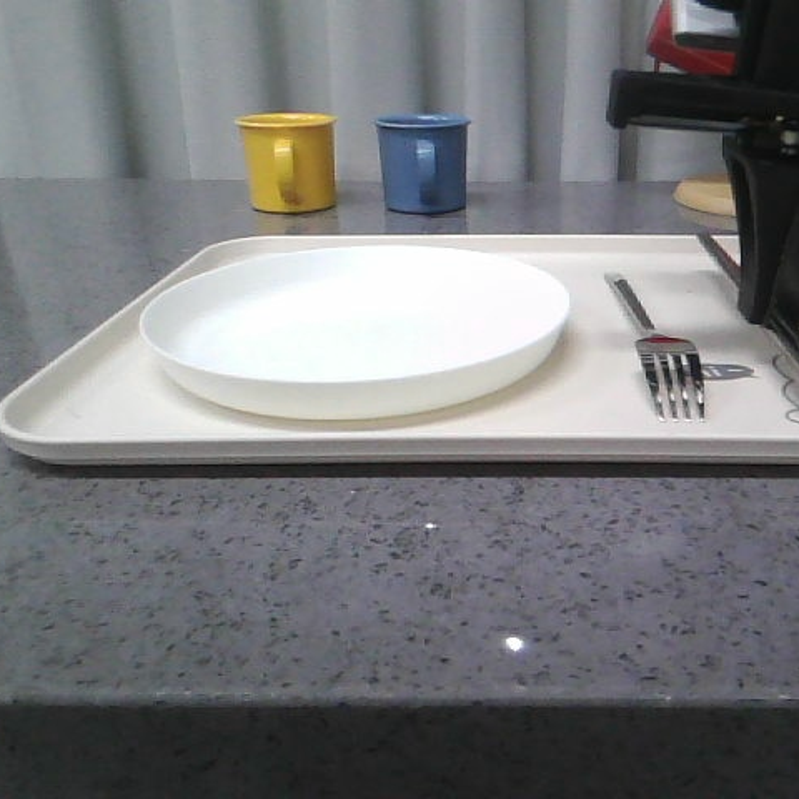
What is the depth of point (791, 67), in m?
0.29
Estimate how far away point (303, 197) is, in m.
0.63
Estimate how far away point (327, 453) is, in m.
0.26
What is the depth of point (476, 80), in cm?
73.5
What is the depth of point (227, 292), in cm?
40.5
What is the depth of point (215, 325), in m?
0.39
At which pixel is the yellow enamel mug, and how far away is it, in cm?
(290, 157), 60.6 cm
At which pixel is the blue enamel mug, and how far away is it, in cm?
(425, 157), 60.0 cm
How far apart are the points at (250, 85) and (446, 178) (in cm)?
25.2
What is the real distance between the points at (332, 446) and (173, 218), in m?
0.70
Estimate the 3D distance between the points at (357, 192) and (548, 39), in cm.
23.4
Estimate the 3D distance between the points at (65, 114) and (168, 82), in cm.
10.2
